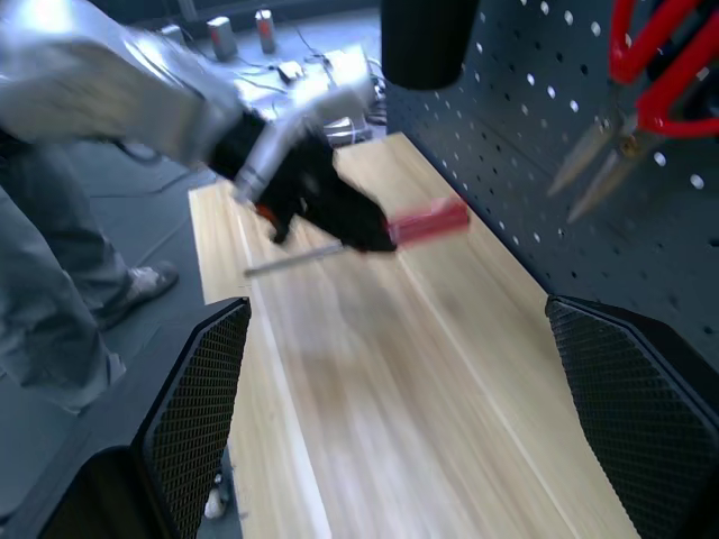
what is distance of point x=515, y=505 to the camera Approximately 269 mm.
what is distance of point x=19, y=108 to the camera Approximately 229 mm.
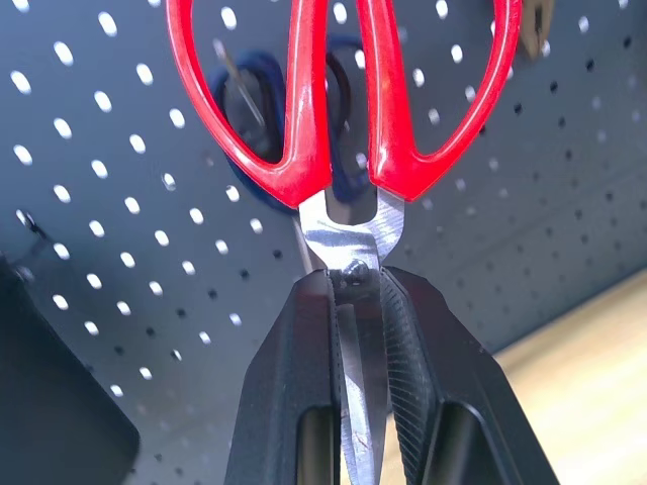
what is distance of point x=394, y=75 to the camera Approximately 88 mm.
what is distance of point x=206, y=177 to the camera Approximately 205 mm.
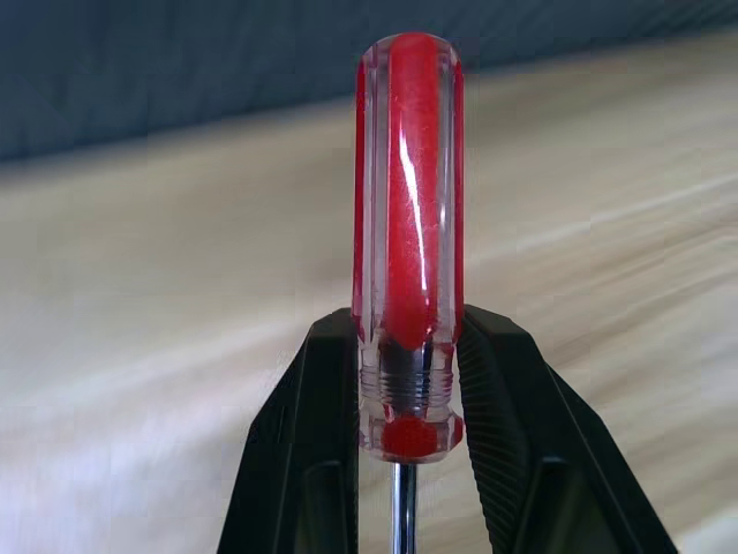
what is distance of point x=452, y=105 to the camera Approximately 85 mm.
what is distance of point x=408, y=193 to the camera Approximately 83 mm.
